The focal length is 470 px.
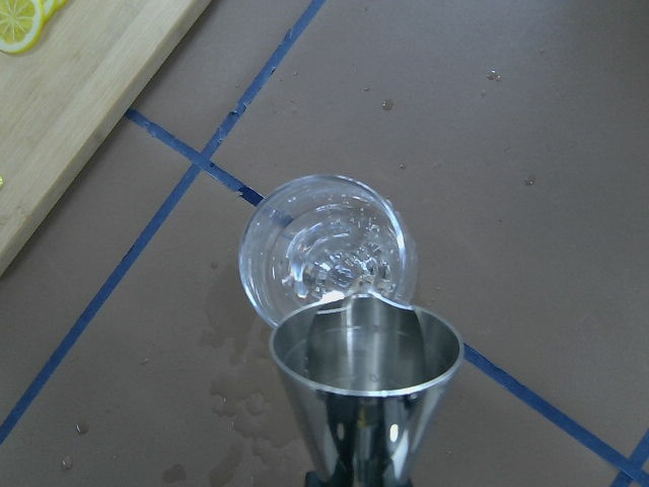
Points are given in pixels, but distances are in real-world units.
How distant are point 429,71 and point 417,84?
0.015 metres

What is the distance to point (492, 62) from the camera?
379 millimetres

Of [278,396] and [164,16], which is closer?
[278,396]

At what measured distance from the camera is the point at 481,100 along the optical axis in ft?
1.232

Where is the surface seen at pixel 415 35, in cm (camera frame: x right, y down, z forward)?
(7.5, -17.4, 39.0)

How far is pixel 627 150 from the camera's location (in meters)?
0.357

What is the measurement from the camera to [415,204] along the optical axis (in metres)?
0.371

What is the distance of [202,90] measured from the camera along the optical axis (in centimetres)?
40.5

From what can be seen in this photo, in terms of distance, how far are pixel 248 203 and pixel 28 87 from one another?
0.220 meters

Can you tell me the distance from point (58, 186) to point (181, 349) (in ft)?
0.567

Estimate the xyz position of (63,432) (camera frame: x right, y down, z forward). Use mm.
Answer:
(-212, 151, 380)

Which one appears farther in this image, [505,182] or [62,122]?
[62,122]

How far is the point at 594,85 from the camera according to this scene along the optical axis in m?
0.367

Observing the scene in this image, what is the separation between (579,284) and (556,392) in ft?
0.264

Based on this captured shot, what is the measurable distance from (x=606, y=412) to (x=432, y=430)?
12.4cm

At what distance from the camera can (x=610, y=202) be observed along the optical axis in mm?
354

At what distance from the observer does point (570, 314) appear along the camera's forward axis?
0.347 meters

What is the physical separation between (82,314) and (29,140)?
6.08 inches

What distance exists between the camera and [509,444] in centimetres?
34.0

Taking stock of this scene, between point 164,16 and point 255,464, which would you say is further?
point 164,16

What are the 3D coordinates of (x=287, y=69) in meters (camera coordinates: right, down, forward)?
(-0.032, -0.149, 0.399)
